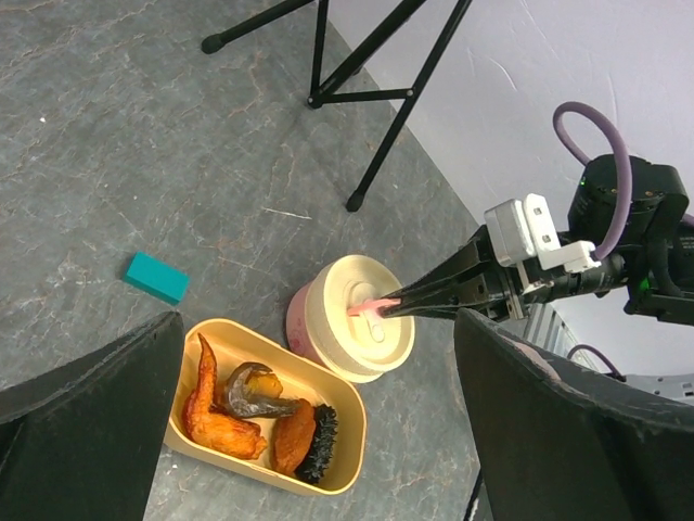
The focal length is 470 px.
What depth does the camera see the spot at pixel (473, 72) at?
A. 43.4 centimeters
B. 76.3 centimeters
B.
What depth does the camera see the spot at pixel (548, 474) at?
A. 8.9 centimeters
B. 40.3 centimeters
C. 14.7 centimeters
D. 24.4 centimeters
A.
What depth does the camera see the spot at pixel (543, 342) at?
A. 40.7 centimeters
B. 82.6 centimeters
B.
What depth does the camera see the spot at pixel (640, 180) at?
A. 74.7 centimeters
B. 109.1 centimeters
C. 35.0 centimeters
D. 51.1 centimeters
C.
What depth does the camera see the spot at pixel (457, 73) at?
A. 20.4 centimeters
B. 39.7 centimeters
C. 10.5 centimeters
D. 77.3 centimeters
D.
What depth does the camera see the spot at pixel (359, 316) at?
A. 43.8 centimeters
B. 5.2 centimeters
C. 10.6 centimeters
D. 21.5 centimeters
A.
